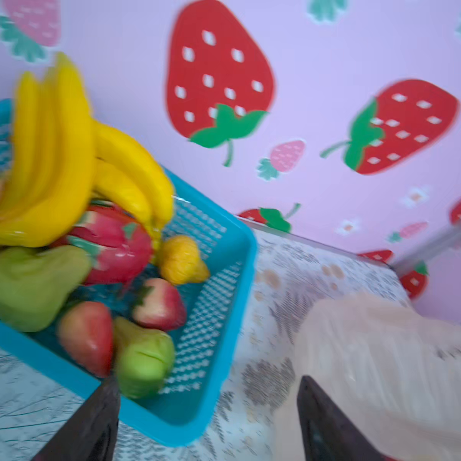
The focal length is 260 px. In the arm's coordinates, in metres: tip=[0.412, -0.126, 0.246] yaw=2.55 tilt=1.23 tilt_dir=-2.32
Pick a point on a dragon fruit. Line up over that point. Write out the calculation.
Dragon fruit: pixel (109, 234)
Spot straight below the gripper: (106, 452)
Gap right in the picture: about -0.054 m
Gap up in the picture: about 0.167 m
Picture right, in the arm's axes = (cos(yaw), sin(yaw)) = (cos(2.55), sin(2.55)) = (-0.830, 0.558)
Picture up, in the arm's axes = (-sin(yaw), cos(yaw)) = (-0.558, -0.830)
Move = gap right * picture right + gap up * picture up = -0.054 * (-0.830, 0.558) + 0.167 * (-0.558, -0.830) = (-0.048, -0.169) m
Target = tip + move = (0.412, -0.126) + (-0.048, -0.169) = (0.364, -0.295) m
Distance to move = sqrt((-0.048)^2 + (-0.169)^2) = 0.176 m
Lined up to begin with (within 0.02 m)? 0.176 >= 0.02, so no
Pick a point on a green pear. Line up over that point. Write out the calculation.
Green pear: pixel (27, 284)
Spot straight below the gripper: (106, 452)
Gap right in the picture: about -0.105 m
Gap up in the picture: about 0.097 m
Picture right, in the arm's axes = (cos(yaw), sin(yaw)) = (cos(2.55), sin(2.55)) = (-0.830, 0.558)
Picture up, in the arm's axes = (-sin(yaw), cos(yaw)) = (-0.558, -0.830)
Move = gap right * picture right + gap up * picture up = -0.105 * (-0.830, 0.558) + 0.097 * (-0.558, -0.830) = (0.033, -0.139) m
Target = tip + move = (0.412, -0.126) + (0.033, -0.139) = (0.445, -0.265) m
Distance to move = sqrt(0.033^2 + (-0.139)^2) = 0.143 m
Lined up to begin with (within 0.02 m)? 0.143 >= 0.02, so no
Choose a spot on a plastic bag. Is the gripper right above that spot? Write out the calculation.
Plastic bag: pixel (393, 363)
Spot straight below the gripper: (106, 452)
Gap right in the picture: about 0.259 m
Gap up in the picture: about 0.067 m
Picture right, in the arm's axes = (cos(yaw), sin(yaw)) = (cos(2.55), sin(2.55)) = (-0.830, 0.558)
Picture up, in the arm's axes = (-sin(yaw), cos(yaw)) = (-0.558, -0.830)
Move = gap right * picture right + gap up * picture up = 0.259 * (-0.830, 0.558) + 0.067 * (-0.558, -0.830) = (-0.252, 0.089) m
Target = tip + move = (0.412, -0.126) + (-0.252, 0.089) = (0.160, -0.037) m
Distance to move = sqrt((-0.252)^2 + 0.089^2) = 0.267 m
Lined up (within 0.02 m)? 0.267 >= 0.02, so no
